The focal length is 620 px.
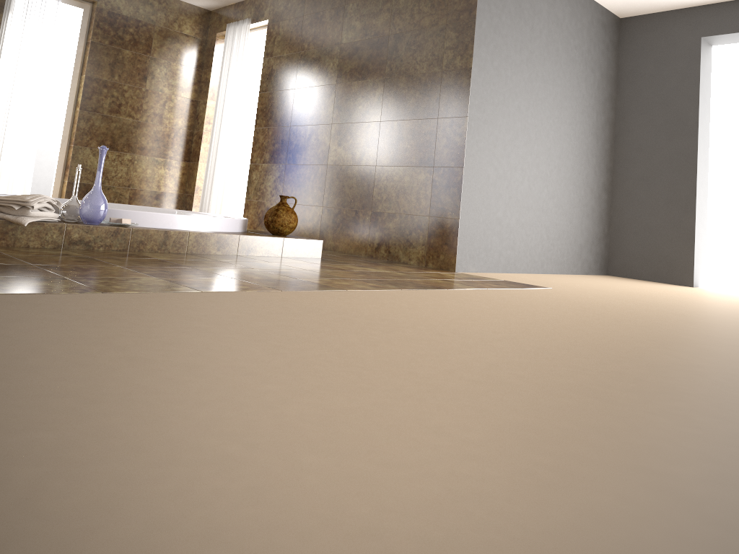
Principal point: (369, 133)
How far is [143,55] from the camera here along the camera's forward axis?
21.9ft

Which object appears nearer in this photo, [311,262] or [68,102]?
[311,262]

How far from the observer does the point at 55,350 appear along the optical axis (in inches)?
45.9

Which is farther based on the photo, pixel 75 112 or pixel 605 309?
pixel 75 112

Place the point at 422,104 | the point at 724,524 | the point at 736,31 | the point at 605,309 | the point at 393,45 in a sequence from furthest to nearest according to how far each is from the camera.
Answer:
the point at 736,31 → the point at 393,45 → the point at 422,104 → the point at 605,309 → the point at 724,524

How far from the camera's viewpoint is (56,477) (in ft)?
2.15

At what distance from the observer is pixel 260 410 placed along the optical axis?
3.08 feet

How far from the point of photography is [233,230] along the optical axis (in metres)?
4.01

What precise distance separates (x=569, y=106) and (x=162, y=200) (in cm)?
434

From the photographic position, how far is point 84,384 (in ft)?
3.21

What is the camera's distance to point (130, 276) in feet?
7.51

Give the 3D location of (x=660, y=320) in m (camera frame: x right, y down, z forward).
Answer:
(1.23, 0.79, 2.64)

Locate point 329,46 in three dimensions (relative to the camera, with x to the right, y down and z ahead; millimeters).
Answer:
(-359, -781, 5594)

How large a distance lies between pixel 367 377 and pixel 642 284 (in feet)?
14.5

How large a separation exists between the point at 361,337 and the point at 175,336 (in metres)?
0.46

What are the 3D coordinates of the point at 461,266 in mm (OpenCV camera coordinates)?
(629, 909, 4265)

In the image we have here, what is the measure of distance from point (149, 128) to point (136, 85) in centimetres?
47

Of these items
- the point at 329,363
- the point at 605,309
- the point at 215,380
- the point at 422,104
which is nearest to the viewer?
the point at 215,380

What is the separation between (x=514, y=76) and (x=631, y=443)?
400cm

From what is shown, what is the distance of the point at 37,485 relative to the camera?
63cm

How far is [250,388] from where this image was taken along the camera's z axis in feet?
3.44

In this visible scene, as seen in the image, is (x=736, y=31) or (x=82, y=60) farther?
(x=82, y=60)

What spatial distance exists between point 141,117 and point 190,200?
1051mm
